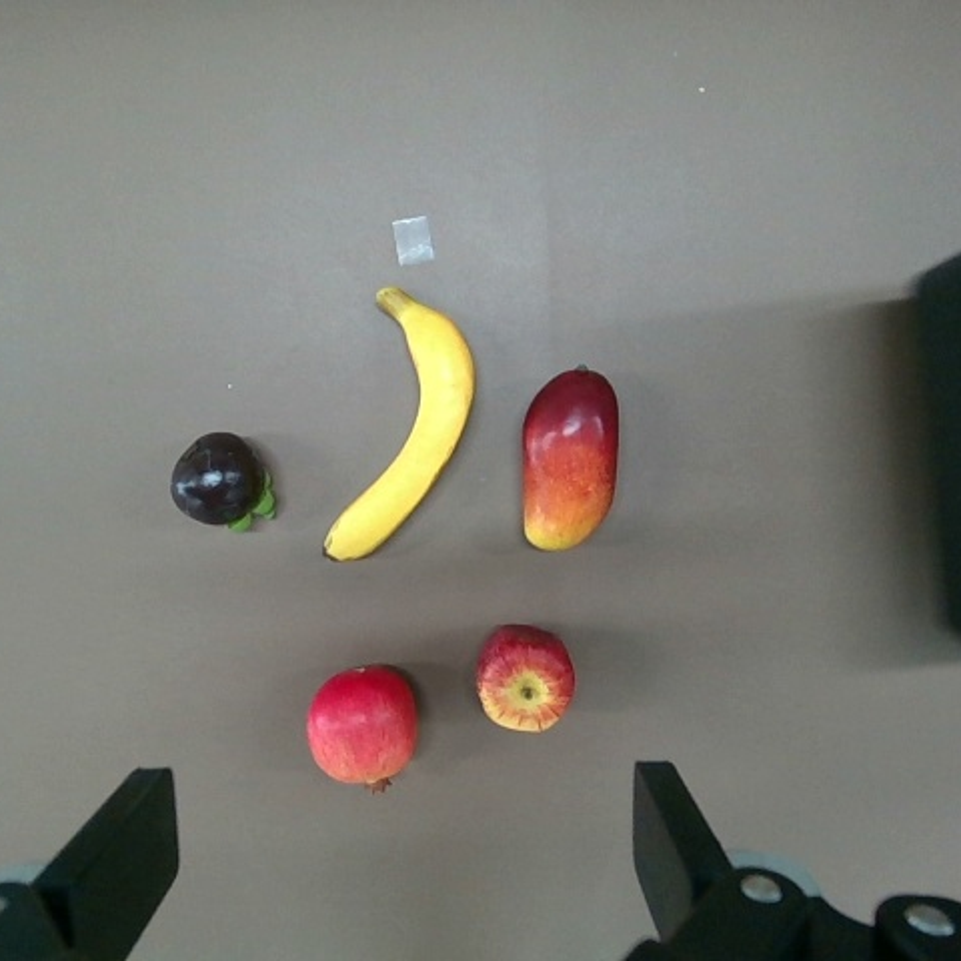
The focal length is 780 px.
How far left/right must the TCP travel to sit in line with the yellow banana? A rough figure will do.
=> Left: 5 centimetres.
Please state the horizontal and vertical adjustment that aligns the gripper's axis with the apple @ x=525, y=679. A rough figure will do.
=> Right: 5 centimetres; down: 9 centimetres.
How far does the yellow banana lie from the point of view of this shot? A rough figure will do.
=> 52 centimetres.
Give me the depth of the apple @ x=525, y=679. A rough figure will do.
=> 51 centimetres.
